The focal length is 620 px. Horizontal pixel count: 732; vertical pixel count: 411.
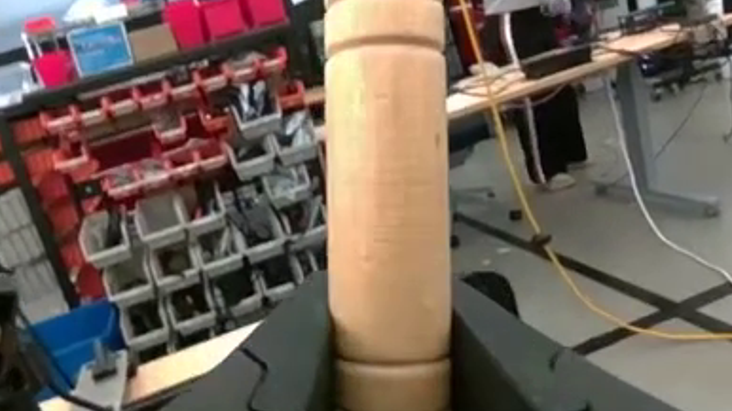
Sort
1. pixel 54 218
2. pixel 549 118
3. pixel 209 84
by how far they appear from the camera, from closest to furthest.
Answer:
pixel 209 84
pixel 54 218
pixel 549 118

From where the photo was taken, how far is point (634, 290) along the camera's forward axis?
7.402ft

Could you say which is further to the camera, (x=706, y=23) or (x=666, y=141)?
(x=666, y=141)

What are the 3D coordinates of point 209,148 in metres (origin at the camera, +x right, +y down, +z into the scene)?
(-0.546, -0.198, 2.079)

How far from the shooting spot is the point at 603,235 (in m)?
2.75

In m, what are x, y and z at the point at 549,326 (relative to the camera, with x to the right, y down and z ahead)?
(0.624, 0.417, 2.164)

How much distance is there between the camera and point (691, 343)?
1884 mm

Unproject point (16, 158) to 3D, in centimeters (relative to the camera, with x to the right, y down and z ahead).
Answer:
(-133.6, -18.0, 221.1)

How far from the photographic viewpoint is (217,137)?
208.0 cm

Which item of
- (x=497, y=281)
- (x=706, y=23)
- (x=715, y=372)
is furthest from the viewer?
(x=706, y=23)

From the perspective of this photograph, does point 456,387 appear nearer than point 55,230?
Yes

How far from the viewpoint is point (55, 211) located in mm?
2253

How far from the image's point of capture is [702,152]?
3.41 meters

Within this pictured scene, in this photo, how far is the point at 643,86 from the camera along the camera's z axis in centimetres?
279.5

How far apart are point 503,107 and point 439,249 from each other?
2226 mm

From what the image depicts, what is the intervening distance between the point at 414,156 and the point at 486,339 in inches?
0.97

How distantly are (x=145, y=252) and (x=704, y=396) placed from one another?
172.6 cm

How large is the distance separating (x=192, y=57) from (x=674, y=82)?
11.932ft

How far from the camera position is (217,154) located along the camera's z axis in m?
2.08

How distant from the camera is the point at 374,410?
7.9cm

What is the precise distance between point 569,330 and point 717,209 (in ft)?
3.52

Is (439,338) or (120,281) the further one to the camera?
(120,281)
